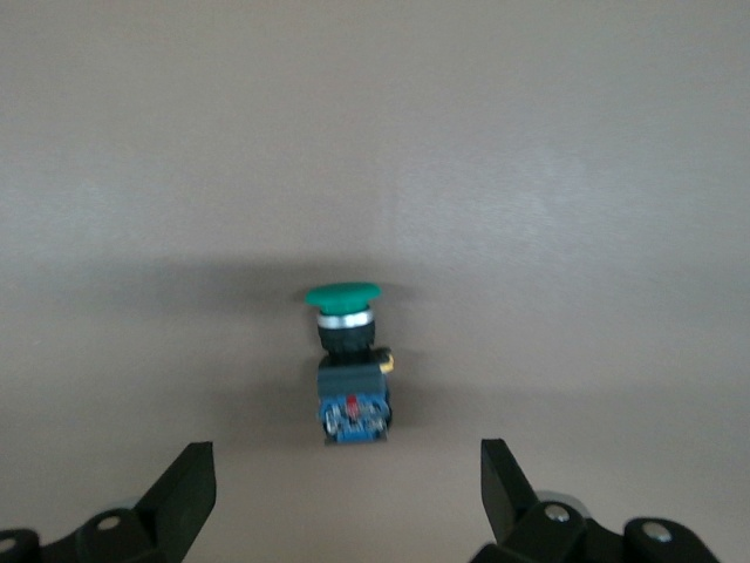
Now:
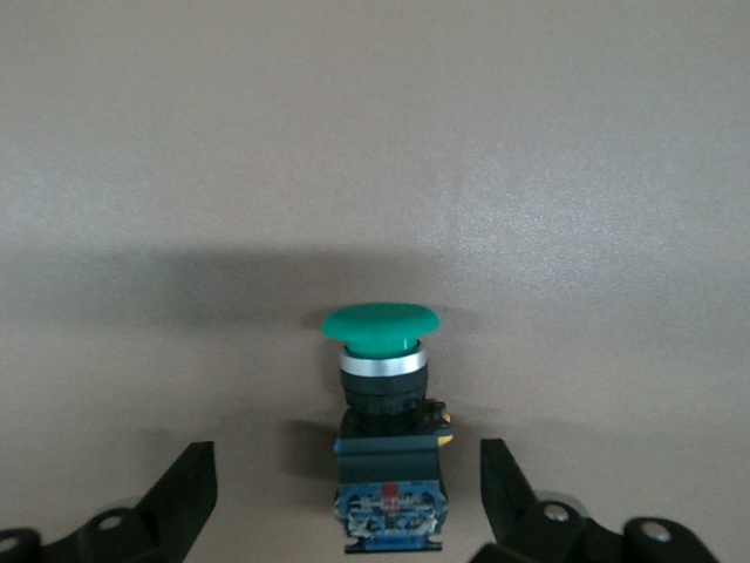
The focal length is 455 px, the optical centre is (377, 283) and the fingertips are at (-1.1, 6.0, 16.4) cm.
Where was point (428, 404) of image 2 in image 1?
[378, 349]
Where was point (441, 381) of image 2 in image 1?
[388, 334]
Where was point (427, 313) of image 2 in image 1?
[373, 286]
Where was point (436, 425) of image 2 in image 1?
[380, 359]
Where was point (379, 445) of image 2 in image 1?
[343, 372]
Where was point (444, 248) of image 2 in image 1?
[387, 243]
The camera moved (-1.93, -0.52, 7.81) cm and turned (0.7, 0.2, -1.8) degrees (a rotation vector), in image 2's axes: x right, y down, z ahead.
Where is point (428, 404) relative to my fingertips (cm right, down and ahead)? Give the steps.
In image 1: (378, 349)
Lens distortion: small
With the camera's turn undone = (378, 349) rotated by (-0.7, -0.2, 1.8) degrees = (374, 355)
Parallax in x = 374 - 428 = -54 px
Pixels from centre = 374 - 377 = -3 px
Depth = (focal length · move right - pixels from centre · move ahead) / parallax = (455 · (-1.93) - (-3) · 7.81) / (-54) = (-878.15 - (-23.43)) / (-54) = -854.72 / (-54) = 15.8 cm
Right of the camera = (x - centre x) · depth / focal length = (428 - 377) · 15.8 / 455 = 1.8 cm
Down from the camera = (y - centre y) · depth / focal length = (404 - 283) · 15.8 / 455 = 4.2 cm
From the fingertips = (right, down, depth) - fingertips = (1.8, 4.2, 15.8) - (-1.1, 6.0, 16.4) = (2.9, -1.8, -0.6) cm
Is that point where the fingertips would close? maybe
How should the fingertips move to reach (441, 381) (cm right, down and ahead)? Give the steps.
In image 1: (388, 334)
Lens distortion: small
With the camera's turn undone = (388, 334) rotated by (-0.7, -0.2, 1.8) degrees = (385, 340)
Parallax in x = 385 - 441 = -56 px
Pixels from centre = 385 - 377 = 8 px
Depth = (focal length · move right - pixels from centre · move ahead) / parallax = (455 · (-1.93) - 8 · 7.81) / (-56) = (-878.15 - 62.48) / (-56) = -940.63 / (-56) = 16.8 cm
Right of the camera = (x - centre x) · depth / focal length = (441 - 377) · 16.8 / 455 = 2.4 cm
Down from the camera = (y - centre y) · depth / focal length = (381 - 283) · 16.8 / 455 = 3.6 cm
From the fingertips = (right, down, depth) - fingertips = (2.4, 3.6, 16.8) - (-1.1, 6.0, 16.4) = (3.5, -2.4, 0.4) cm
Is that point where the fingertips would close? no
